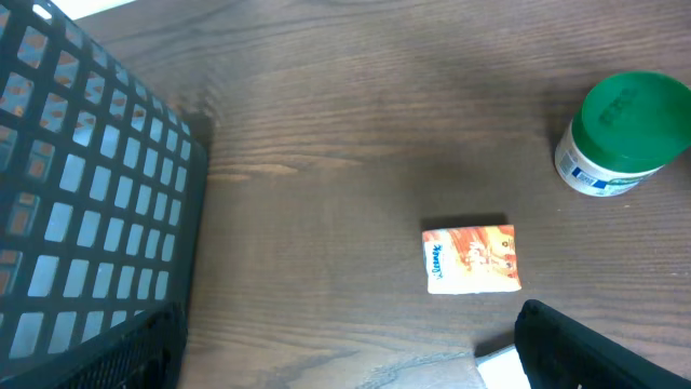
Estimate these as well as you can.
forward distance from the gripper tips along the gripper's pointing direction to the orange packet near (469, 252) (millimetres) ... 163
the orange packet near (469, 252) left/right of gripper ... right
